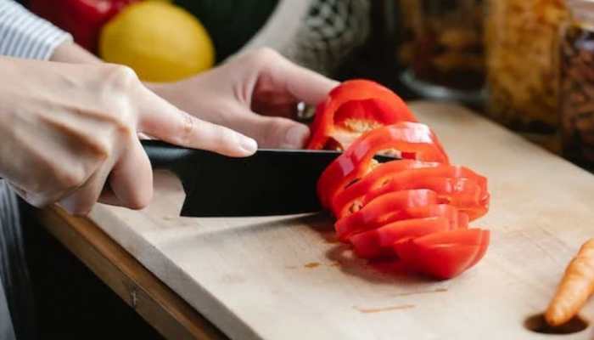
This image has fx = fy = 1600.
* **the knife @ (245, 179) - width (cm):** 4.1
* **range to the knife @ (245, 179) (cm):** 112.5
